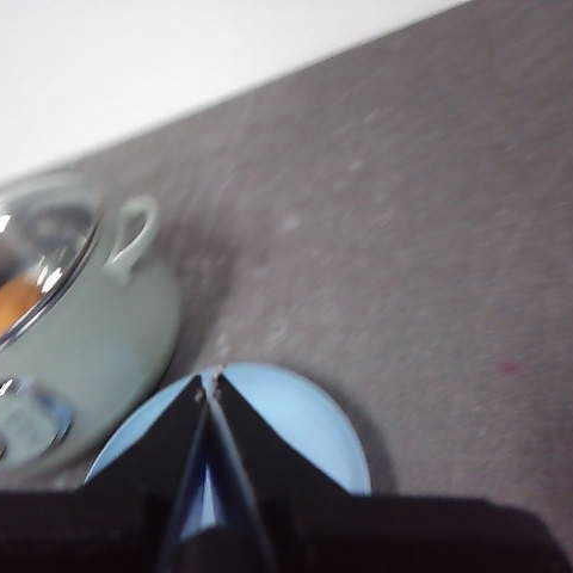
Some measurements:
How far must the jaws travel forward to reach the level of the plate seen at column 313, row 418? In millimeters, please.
about 174 mm

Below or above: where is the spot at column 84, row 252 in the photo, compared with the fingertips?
above

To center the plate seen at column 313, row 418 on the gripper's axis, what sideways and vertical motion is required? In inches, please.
2.6 in right / 5.2 in down

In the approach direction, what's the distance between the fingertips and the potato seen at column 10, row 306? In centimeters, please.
about 28.6 cm

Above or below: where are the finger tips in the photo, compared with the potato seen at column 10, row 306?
below

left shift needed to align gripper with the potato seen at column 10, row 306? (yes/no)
yes

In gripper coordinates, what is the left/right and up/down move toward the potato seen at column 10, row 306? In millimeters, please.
160 mm left / 102 mm down

